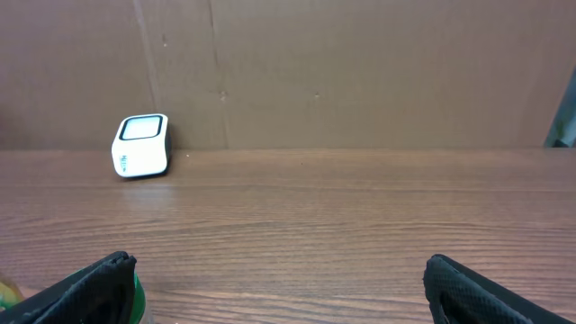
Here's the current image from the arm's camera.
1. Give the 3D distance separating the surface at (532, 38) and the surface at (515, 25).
~40 mm.
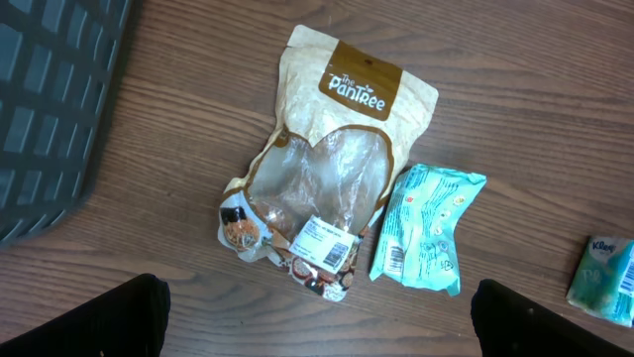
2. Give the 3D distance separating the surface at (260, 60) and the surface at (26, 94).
~183 mm.
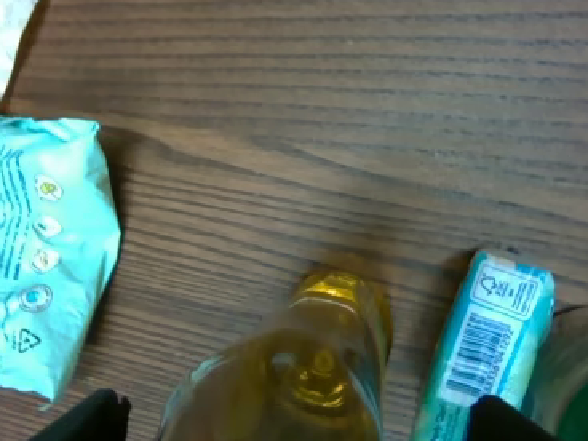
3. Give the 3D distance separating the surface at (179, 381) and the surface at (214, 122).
~113 mm.
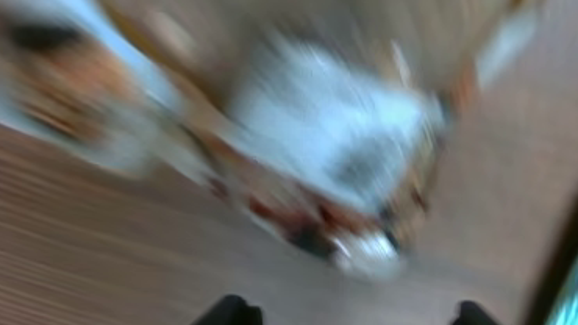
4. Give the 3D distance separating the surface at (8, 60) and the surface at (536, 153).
~188 mm.
